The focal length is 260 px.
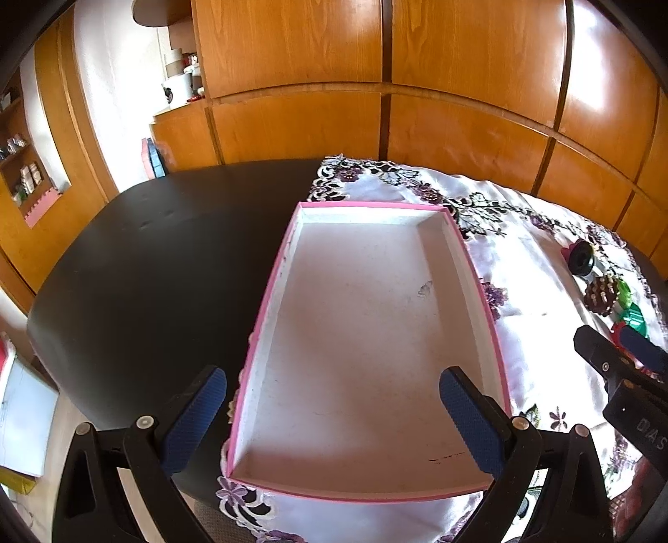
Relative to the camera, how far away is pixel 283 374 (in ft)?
0.642

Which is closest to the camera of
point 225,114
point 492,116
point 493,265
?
point 493,265

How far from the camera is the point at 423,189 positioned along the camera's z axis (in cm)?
37.6

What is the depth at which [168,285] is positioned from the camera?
27.4 cm

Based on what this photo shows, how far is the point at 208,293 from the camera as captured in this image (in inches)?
10.25

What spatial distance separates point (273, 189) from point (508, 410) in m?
0.432

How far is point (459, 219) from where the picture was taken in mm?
326

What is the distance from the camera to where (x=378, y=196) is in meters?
0.358

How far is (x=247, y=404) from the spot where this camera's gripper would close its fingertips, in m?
0.082

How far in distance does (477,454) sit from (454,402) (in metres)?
0.027

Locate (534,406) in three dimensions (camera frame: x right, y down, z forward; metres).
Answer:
(0.178, 0.100, 0.157)

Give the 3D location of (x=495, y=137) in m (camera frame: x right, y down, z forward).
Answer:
(0.338, -0.320, 0.378)

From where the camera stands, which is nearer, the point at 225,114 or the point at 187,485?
the point at 187,485

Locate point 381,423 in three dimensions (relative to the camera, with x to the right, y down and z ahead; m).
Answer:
(0.036, 0.095, 0.168)

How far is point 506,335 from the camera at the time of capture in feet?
0.678

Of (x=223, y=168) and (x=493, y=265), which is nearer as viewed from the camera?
(x=493, y=265)

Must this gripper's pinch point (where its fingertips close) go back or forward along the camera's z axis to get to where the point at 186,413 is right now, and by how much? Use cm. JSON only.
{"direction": "back", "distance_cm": 6.1}

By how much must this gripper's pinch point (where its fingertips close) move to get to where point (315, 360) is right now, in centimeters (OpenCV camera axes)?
(-1.3, 2.0, 7.2)

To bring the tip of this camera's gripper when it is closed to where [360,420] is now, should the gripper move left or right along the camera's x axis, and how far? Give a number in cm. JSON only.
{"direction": "right", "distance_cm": 2.1}

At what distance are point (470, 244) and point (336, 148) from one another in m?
0.352

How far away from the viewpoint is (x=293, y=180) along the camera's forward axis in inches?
16.30

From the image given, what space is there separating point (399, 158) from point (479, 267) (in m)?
0.329

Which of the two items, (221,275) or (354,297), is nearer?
(354,297)

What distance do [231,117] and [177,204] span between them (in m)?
0.230

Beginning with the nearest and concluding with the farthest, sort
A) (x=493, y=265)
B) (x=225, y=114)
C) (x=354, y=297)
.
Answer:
(x=354, y=297) < (x=493, y=265) < (x=225, y=114)

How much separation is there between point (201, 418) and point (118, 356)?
241mm

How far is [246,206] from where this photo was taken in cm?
36.9
